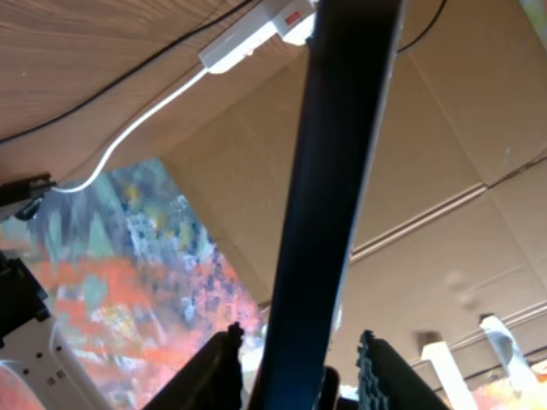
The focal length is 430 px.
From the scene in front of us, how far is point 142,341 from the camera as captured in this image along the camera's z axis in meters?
1.197

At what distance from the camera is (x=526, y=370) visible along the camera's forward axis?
91.5 centimetres

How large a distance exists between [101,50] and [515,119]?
762 mm

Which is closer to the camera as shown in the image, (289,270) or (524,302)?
(289,270)

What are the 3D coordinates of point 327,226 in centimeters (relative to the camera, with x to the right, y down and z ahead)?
(0.9, 0.4, 7.4)

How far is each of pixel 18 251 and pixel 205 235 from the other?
0.549m

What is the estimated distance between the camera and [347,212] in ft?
0.238

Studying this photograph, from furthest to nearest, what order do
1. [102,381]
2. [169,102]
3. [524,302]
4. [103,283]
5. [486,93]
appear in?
[102,381] → [103,283] → [524,302] → [486,93] → [169,102]

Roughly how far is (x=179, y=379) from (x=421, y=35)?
0.875m

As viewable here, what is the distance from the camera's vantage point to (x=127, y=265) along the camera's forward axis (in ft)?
3.753

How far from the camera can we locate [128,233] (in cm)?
111.7

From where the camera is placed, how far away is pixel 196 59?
0.541m

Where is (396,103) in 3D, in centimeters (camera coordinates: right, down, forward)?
(25.3, -20.8, 85.7)

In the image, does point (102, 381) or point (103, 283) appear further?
point (102, 381)

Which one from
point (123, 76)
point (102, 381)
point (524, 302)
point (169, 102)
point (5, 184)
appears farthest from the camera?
point (102, 381)

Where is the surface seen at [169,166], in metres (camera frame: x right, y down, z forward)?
(-0.247, -0.092, 1.036)

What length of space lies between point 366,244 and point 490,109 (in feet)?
1.263

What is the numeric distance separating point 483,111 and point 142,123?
0.642 meters

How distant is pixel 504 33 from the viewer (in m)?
0.773

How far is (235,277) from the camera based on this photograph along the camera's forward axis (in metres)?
1.077

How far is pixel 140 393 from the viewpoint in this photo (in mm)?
1250

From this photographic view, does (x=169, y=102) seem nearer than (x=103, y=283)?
Yes

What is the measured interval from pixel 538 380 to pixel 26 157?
1084 millimetres
